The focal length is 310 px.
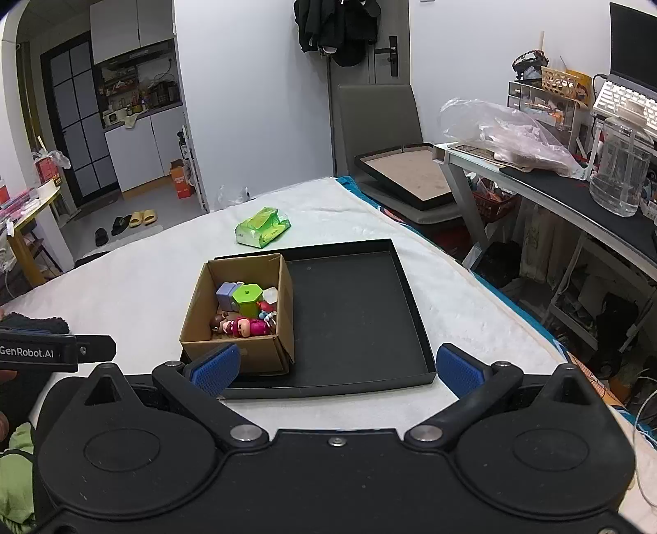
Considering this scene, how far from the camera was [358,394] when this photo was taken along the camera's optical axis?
41.1cm

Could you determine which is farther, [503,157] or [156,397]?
[503,157]

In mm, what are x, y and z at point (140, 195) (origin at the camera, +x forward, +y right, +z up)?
(2246, -1733, 661)

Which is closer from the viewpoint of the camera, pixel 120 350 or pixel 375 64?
pixel 120 350

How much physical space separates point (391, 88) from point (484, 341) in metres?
1.025

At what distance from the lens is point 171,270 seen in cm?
67.5

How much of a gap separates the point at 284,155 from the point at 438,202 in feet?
3.973

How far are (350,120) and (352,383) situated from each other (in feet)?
3.051

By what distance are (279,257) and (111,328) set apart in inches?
16.37

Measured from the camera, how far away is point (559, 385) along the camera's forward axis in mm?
66

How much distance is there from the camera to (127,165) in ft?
6.987

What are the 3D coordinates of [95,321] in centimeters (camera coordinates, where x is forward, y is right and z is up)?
(53.7, -55.5, -11.9)

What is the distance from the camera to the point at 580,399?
0.060 m

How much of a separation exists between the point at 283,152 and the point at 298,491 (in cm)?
189.9

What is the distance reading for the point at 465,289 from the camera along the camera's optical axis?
0.551 metres

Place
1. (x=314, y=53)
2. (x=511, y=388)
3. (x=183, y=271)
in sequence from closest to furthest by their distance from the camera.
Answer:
(x=511, y=388) → (x=183, y=271) → (x=314, y=53)

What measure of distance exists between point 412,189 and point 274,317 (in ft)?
2.084

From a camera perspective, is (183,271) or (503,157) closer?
(503,157)

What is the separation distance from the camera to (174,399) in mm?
66

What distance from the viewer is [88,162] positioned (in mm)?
2183

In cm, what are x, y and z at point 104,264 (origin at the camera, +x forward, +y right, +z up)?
(71.4, -68.9, 1.7)

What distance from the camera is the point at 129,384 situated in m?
0.066

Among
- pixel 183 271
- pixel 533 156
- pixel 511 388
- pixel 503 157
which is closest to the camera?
pixel 511 388
